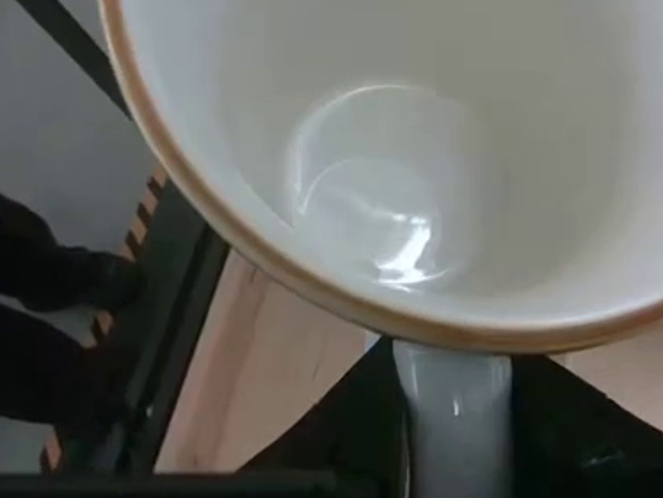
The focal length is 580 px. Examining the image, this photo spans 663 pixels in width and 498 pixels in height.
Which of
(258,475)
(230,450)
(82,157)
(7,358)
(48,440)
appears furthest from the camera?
(82,157)

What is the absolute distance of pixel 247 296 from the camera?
241mm

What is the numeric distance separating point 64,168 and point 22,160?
103 mm

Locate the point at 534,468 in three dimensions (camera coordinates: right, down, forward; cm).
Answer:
(2.5, 2.7, 6.7)

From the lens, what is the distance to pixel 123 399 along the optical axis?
23.6cm

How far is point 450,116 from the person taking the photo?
129mm

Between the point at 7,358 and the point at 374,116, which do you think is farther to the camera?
the point at 7,358

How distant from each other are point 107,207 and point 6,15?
0.602 metres

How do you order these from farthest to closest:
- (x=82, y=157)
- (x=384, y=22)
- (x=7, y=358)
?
(x=82, y=157), (x=7, y=358), (x=384, y=22)

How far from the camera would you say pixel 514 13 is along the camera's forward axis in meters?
0.122

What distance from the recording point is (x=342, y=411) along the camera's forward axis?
0.237 ft

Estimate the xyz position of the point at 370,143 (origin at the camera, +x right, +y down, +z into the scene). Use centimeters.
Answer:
(0.9, -2.3, 12.8)

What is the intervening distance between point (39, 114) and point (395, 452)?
4.507ft

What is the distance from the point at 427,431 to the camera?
0.257 ft

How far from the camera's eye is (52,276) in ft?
2.992

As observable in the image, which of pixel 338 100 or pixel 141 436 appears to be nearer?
pixel 338 100

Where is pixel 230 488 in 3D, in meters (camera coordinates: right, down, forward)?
(-0.006, 0.015, 0.036)

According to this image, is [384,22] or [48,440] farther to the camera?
[48,440]

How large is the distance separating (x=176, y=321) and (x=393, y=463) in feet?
0.622

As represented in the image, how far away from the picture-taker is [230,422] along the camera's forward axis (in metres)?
0.226

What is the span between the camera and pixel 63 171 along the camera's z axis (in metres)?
1.193

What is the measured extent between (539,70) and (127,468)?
0.668ft

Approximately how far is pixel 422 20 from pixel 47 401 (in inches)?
35.46
